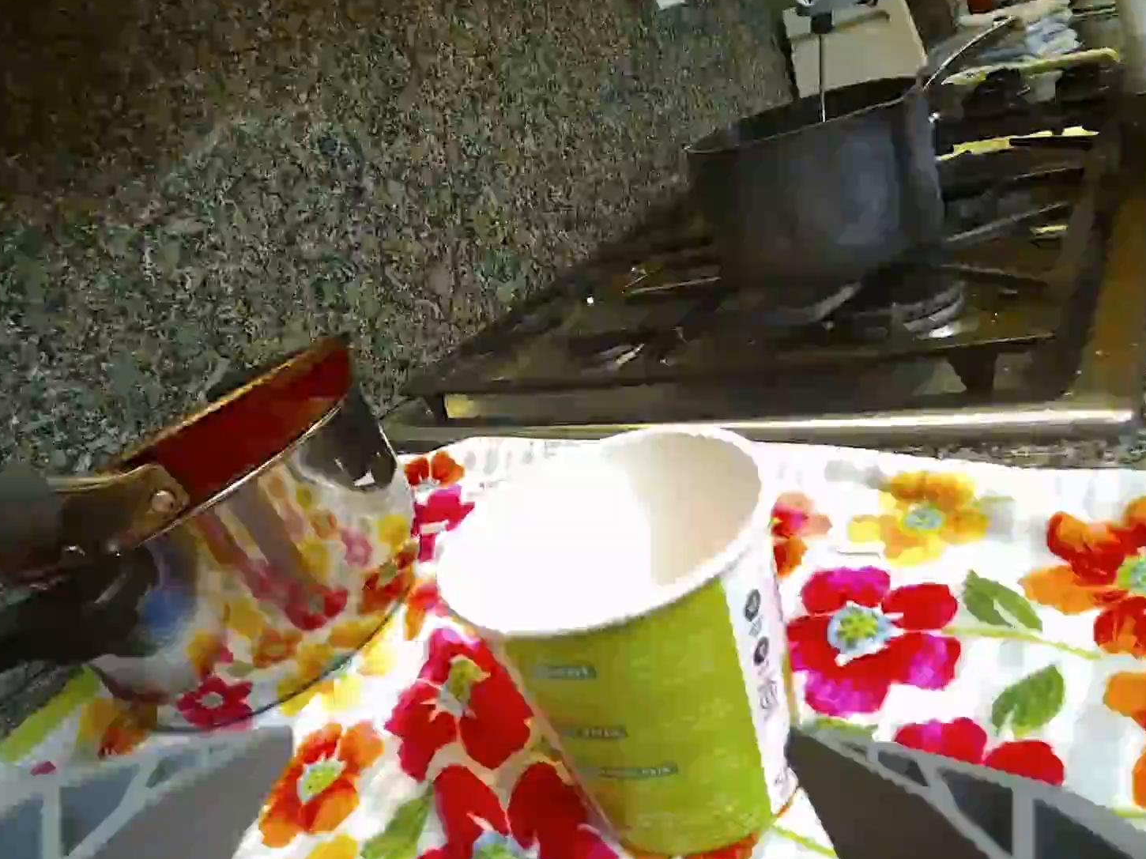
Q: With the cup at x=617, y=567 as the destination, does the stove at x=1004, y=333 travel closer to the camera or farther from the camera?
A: Closer
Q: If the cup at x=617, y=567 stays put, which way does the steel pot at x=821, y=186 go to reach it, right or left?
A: Left
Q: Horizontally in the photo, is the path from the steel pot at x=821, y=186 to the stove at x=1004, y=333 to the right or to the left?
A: Right
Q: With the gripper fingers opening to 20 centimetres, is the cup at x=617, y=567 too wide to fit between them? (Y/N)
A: N
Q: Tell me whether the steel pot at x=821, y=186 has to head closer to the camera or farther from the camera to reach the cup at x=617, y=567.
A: Closer
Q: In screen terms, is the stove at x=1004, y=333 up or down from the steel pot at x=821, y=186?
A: Down
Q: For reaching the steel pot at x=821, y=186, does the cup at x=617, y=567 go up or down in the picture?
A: Up
